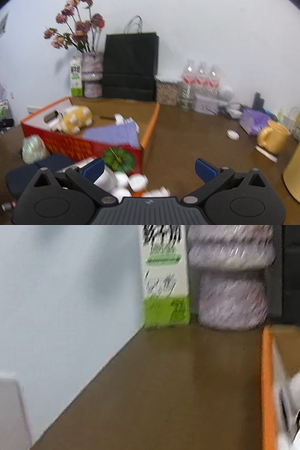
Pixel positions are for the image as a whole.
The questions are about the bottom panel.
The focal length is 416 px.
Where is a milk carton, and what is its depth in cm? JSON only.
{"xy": [163, 253], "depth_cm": 62.8}
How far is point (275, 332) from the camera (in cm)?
39.4
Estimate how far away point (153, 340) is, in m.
0.61
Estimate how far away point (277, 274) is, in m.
0.68
